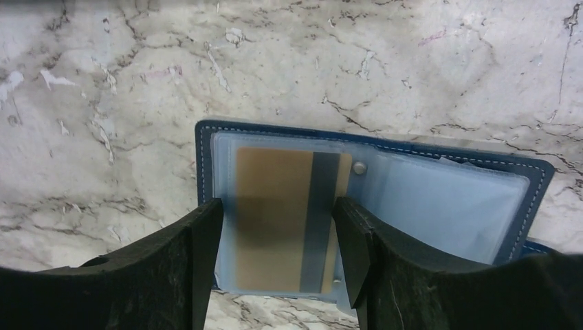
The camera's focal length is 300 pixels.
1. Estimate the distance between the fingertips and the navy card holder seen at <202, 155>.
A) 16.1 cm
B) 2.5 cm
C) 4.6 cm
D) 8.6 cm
C) 4.6 cm
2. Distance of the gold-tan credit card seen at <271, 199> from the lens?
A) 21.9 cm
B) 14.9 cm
B) 14.9 cm
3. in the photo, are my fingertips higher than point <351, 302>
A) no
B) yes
B) yes
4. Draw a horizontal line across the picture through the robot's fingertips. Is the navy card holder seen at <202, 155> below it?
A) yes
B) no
B) no
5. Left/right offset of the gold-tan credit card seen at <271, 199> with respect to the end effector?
Left 0.4 cm.
